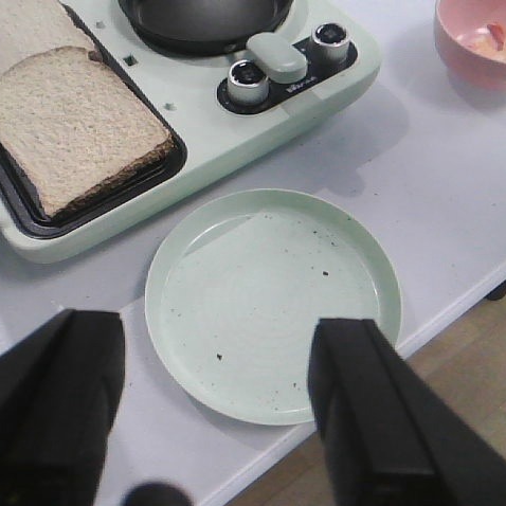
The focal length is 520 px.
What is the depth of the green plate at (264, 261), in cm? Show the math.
Real size ≈ 18.4 cm
Edge pixels: (179, 382), (355, 220)
Size in the image = √((355 - 179)² + (382 - 220)²) = 239 px
Depth = focal length · real size / size in the image = 520 · 18.4 / 239 = 40.0 cm
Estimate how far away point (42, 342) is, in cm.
9.7
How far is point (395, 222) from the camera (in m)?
0.434
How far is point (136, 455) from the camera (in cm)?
34.6
